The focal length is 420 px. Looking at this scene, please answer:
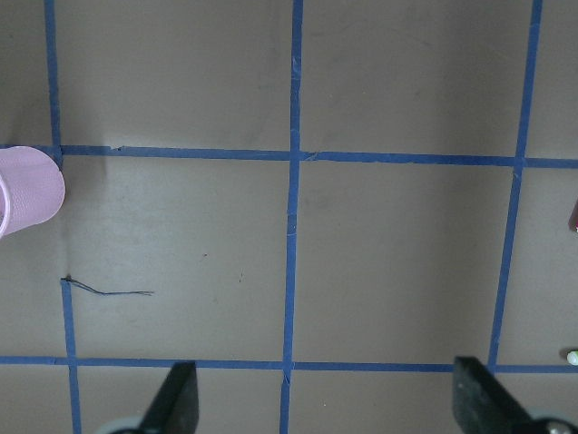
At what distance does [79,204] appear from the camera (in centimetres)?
45.2

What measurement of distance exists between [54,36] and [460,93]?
0.41 metres

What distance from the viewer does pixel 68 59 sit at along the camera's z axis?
42.3cm

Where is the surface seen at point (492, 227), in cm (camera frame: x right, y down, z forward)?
(22.3, 1.1, 46.1)

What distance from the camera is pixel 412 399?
0.50 m

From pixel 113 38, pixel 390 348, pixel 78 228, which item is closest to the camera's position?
pixel 113 38

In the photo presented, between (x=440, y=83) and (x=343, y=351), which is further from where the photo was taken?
(x=343, y=351)

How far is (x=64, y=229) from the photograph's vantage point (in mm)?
457

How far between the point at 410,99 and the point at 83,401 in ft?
1.65

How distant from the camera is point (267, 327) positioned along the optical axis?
1.578 ft

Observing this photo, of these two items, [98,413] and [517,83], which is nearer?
[517,83]

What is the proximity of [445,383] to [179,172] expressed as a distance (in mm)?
390

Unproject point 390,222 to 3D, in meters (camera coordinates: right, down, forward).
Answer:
(0.111, 0.006, 0.459)

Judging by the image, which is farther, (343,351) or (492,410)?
(343,351)

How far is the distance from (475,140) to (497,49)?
0.09 meters

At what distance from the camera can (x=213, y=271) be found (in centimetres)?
46.8

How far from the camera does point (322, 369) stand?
49.2 centimetres

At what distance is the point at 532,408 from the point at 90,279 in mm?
540

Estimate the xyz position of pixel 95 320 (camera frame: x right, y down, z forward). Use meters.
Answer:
(-0.218, 0.117, 0.478)

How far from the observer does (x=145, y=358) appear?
1.598 ft

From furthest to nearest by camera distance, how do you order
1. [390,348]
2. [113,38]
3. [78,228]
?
[390,348]
[78,228]
[113,38]

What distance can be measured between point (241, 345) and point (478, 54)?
40.3 centimetres

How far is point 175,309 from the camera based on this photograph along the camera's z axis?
1.560 ft
